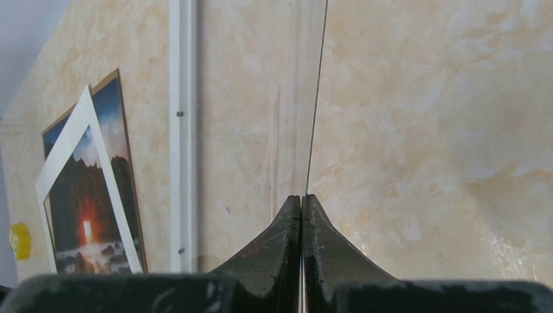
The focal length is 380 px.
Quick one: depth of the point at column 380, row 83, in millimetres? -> About 242 mm from the camera.
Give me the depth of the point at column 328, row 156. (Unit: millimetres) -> That's 273 mm.
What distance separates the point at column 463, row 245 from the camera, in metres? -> Somewhere near 0.208 m.
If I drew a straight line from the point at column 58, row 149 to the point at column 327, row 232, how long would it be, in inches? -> Approximately 25.8 in.
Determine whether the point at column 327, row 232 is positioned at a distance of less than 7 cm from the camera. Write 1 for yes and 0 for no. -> 0
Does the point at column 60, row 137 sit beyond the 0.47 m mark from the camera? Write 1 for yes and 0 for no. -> 1
